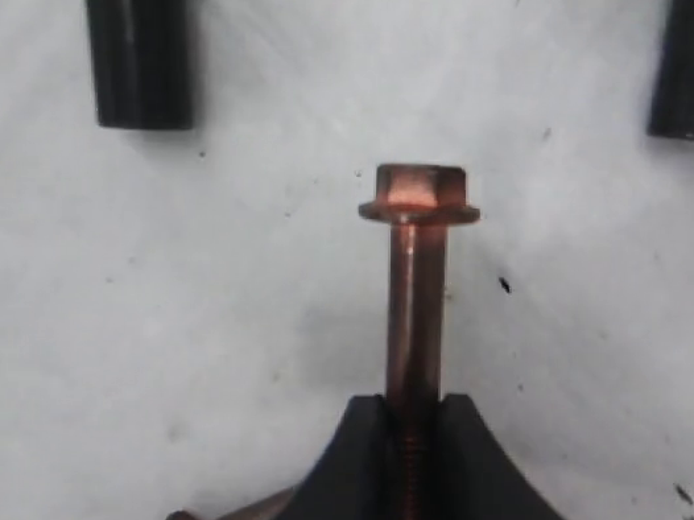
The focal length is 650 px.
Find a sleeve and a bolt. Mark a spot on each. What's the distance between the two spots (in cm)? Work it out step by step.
Sleeve: pixel (139, 53), depth: about 12.9 cm
Bolt: pixel (413, 304), depth: about 10.9 cm
Difference across the image: about 7.3 cm
Depth difference = 12.9 - 10.9 = 2.0 cm
Distance = sqrt(difference across the image^2 + depth difference^2) = sqrt(7.3^2 + 2.0^2) = 7.6 cm
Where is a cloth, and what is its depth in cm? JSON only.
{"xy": [240, 317], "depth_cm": 15.9}
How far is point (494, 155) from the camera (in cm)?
14.7
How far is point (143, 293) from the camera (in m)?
0.157
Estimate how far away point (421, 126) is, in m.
0.145
